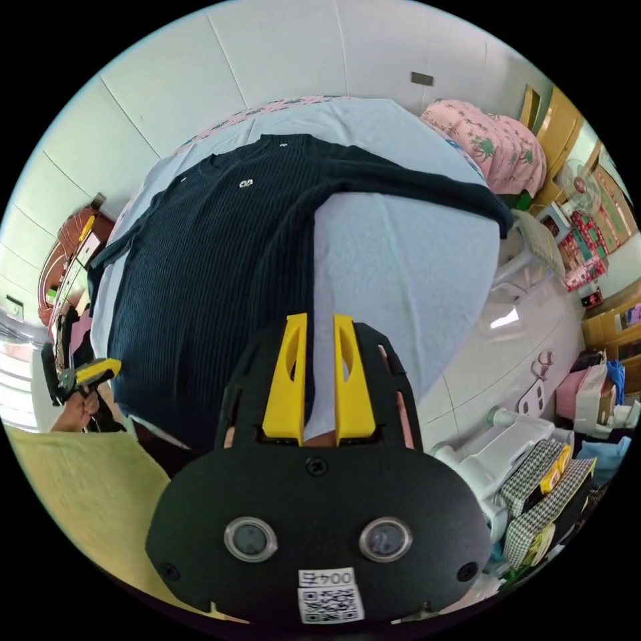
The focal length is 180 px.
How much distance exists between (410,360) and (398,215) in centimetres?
23.2

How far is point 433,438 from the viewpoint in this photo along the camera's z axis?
3.095 feet

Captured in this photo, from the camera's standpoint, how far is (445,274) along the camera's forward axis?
0.769ft

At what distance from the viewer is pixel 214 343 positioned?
0.241 m

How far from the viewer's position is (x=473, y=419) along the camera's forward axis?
0.925 metres

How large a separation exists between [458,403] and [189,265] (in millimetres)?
1474

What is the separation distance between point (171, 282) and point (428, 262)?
44.7 cm

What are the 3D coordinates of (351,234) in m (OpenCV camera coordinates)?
(0.046, -0.140, 0.264)

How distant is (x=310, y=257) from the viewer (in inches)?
9.98

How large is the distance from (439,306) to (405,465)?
9.39 inches

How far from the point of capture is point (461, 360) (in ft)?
3.314

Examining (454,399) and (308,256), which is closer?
(308,256)

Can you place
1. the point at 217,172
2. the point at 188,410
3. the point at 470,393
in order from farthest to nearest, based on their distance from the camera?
the point at 470,393, the point at 217,172, the point at 188,410

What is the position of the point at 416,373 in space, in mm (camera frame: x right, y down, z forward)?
(120, 61, 214)

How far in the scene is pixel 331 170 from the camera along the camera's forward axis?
283 mm

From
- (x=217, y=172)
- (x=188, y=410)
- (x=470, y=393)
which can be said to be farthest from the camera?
(x=470, y=393)

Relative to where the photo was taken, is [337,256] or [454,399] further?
[454,399]

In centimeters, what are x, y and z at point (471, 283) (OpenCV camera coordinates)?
(23.1, -6.5, 22.7)

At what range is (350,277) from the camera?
0.249 m

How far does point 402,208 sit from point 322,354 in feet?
0.901

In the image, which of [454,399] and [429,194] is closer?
[429,194]

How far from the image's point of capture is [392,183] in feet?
0.862

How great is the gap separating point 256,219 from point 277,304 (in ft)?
0.566
